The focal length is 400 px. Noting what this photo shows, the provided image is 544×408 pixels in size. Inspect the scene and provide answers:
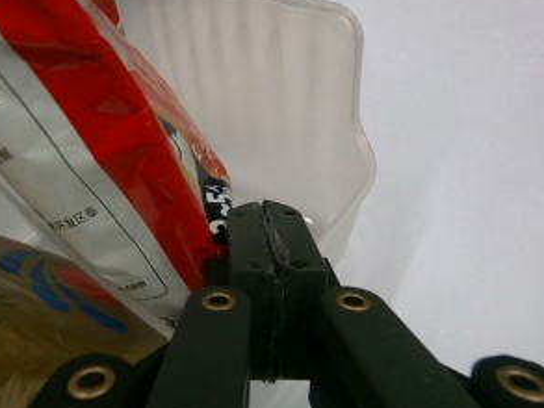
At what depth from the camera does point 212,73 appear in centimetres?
17.2

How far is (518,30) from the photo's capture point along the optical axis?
0.278 metres

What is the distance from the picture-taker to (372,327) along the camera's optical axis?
6.5 cm

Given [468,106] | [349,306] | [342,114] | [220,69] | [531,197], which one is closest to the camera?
[349,306]

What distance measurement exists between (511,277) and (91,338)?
157 mm

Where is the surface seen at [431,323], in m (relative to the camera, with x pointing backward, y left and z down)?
(-0.156, -0.059, 0.045)

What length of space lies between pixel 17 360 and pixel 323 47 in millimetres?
119

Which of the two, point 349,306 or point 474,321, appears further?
point 474,321

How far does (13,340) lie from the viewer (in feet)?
0.246

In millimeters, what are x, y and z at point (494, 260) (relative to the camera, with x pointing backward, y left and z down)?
(-172, -89, 23)

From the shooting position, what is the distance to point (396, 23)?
298mm

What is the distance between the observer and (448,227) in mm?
183

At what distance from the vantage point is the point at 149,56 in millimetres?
185

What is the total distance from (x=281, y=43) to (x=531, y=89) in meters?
0.171

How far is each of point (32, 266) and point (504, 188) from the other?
0.196m

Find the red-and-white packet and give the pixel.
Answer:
(64, 108)

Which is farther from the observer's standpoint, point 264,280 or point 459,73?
point 459,73

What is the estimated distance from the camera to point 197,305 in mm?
67
